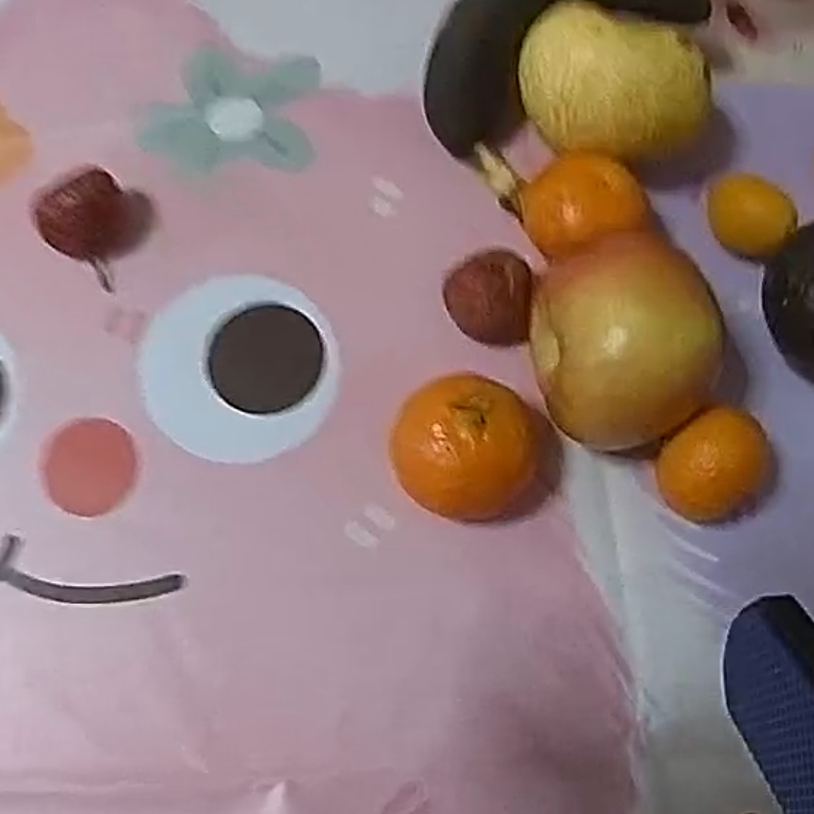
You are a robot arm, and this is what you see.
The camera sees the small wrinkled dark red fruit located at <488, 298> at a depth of 293 millimetres.
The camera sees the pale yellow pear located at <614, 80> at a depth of 294 millimetres.
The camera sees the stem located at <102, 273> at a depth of 317 millimetres.
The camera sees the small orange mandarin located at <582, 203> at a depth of 298 millimetres.
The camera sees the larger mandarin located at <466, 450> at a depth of 262 millimetres.
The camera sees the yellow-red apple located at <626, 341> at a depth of 251 millimetres.
